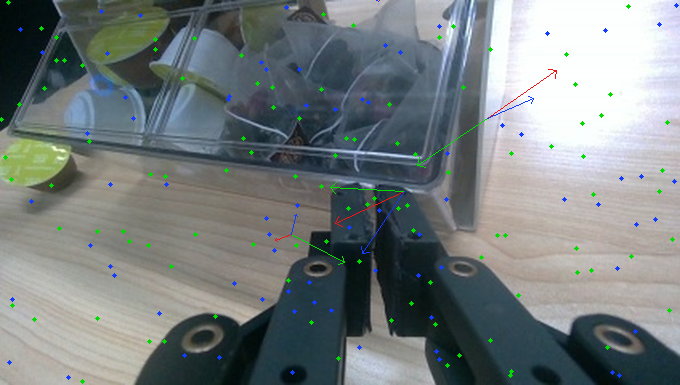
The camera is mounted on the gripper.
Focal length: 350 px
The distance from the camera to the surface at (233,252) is 8.1 inches.
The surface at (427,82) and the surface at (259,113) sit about 2.9 inches from each other.
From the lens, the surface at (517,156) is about 8.0 inches away.
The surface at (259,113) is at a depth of 6.1 inches.
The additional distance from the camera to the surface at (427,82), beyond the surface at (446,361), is 2.6 inches.
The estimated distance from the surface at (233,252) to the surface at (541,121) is 8.1 inches.
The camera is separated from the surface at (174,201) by 10.1 inches.
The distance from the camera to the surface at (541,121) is 8.5 inches.
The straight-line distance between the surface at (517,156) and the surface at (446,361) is 6.6 inches.
